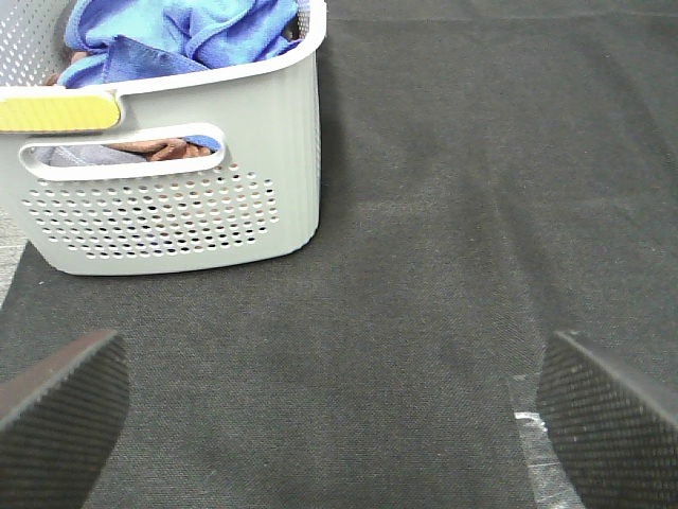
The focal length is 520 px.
The spot at pixel (x=566, y=365) is how far from the camera? Use centimeters. Answer in JSON. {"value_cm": 11.1}
For the spot at pixel (x=642, y=347) and the spot at pixel (x=72, y=483), which is farther from the camera? Answer in JSON. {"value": "spot at pixel (x=642, y=347)"}
How far is the spot at pixel (x=65, y=243) from me, looking through this camera? Use centimeters. Answer in JSON. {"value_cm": 39.4}
Please report the distance between the lens and the spot at pixel (x=459, y=99). Use centimeters. Answer in JSON. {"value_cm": 58.5}
